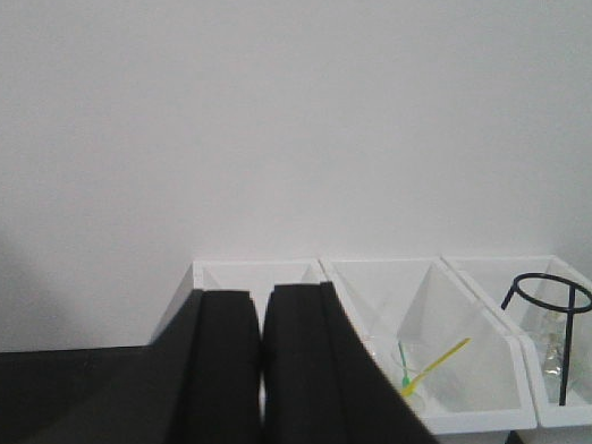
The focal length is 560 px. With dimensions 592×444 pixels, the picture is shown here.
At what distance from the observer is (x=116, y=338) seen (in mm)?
692

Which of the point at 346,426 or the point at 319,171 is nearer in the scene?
the point at 346,426

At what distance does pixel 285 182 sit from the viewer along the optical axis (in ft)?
2.151

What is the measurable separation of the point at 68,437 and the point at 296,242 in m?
0.623

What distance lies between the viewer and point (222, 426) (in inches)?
3.07

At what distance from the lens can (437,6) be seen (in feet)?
1.998

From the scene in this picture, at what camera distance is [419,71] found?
0.634m

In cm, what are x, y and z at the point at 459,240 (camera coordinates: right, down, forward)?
(20.8, 2.3, 73.1)

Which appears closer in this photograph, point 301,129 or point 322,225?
point 301,129

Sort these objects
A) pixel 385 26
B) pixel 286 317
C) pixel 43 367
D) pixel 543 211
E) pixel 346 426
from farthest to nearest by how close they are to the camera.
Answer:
pixel 543 211
pixel 43 367
pixel 385 26
pixel 286 317
pixel 346 426

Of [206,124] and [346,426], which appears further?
[206,124]

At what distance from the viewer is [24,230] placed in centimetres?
61.8

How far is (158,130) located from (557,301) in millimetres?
486

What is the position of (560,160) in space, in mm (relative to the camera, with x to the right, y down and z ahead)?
(326, -77, 713)

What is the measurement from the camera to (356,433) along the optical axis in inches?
2.92

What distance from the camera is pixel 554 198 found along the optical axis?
0.733 metres

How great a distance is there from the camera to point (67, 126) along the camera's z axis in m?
0.583

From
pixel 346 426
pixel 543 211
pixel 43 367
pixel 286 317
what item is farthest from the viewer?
pixel 543 211

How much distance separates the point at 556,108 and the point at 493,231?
0.168 m

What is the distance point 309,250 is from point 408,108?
0.209m

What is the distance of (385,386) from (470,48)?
0.619 metres

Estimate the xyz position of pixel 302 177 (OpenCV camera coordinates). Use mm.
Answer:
(7, -53, 657)

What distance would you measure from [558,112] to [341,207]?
282 millimetres
